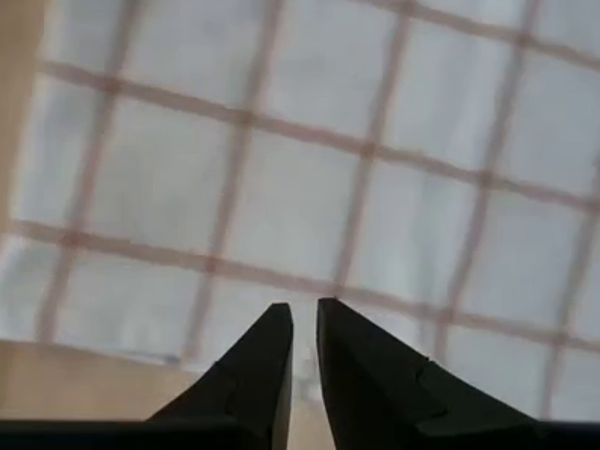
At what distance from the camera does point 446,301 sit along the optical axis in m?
0.230

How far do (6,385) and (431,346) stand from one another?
187mm

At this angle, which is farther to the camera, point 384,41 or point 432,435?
point 384,41

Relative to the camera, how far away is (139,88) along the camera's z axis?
0.199 metres

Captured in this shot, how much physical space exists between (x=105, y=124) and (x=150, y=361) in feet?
0.334

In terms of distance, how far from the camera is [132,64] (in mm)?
198

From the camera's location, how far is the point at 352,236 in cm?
22.0

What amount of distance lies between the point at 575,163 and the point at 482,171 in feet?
0.154

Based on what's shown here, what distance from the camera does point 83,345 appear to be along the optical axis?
7.84 inches

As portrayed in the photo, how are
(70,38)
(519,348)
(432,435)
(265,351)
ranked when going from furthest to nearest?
1. (519,348)
2. (70,38)
3. (265,351)
4. (432,435)

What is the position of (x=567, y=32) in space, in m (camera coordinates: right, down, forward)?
(0.123, -0.089, 0.235)

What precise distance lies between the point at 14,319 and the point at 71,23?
12.4 centimetres

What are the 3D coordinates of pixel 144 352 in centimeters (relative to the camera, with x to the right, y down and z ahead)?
(-6.7, 5.5, 20.4)

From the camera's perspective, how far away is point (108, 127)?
19.7cm

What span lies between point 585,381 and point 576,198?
0.090 metres

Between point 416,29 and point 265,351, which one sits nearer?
point 265,351

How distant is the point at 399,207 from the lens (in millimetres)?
223

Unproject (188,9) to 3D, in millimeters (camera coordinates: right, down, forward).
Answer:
(-46, -89, 201)

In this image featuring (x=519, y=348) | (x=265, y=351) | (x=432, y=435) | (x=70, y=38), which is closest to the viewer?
(x=432, y=435)

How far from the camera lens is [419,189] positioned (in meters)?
0.225

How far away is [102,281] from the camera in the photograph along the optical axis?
0.199m

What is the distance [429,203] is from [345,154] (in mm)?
45
